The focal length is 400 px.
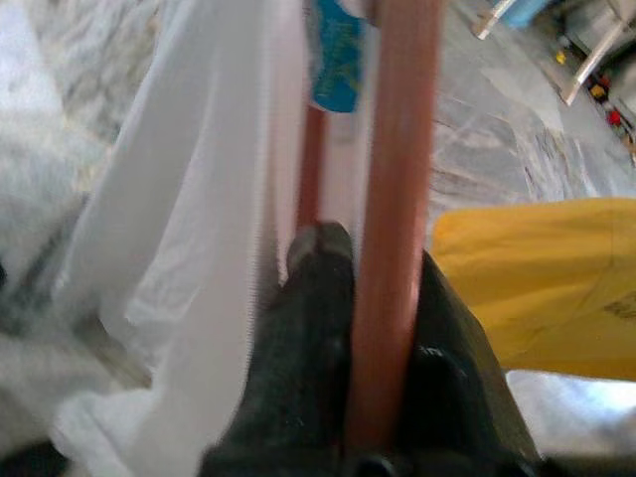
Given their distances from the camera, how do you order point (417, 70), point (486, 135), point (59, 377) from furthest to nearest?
point (486, 135) > point (59, 377) > point (417, 70)

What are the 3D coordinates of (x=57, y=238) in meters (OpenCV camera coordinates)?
(-0.448, 0.005, 0.709)

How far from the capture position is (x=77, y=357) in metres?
0.66

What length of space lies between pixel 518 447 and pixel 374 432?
0.02 metres

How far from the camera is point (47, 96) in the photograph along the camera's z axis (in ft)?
2.56

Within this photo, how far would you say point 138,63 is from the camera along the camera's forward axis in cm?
88.3

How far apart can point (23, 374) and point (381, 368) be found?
2.448ft

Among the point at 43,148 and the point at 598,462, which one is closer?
the point at 598,462

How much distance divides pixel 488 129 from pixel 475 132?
76 mm

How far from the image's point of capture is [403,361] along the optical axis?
2.33 inches

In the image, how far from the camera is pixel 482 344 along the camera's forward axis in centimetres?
6.4

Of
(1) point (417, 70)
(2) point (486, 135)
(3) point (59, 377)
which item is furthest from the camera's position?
(2) point (486, 135)

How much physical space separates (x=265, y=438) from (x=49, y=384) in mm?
719

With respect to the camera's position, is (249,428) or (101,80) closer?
(249,428)

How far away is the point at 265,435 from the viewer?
2.66 inches

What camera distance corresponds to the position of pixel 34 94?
30.40 inches

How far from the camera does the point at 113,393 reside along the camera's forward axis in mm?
664

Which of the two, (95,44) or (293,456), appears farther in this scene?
(95,44)

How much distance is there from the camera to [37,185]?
2.378 feet

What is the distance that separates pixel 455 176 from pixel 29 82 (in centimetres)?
105.9

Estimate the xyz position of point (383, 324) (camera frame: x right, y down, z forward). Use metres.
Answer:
(0.010, 0.013, 0.059)

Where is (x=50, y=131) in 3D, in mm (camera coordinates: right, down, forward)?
(-496, -195, 764)

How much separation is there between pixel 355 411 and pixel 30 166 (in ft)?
2.81
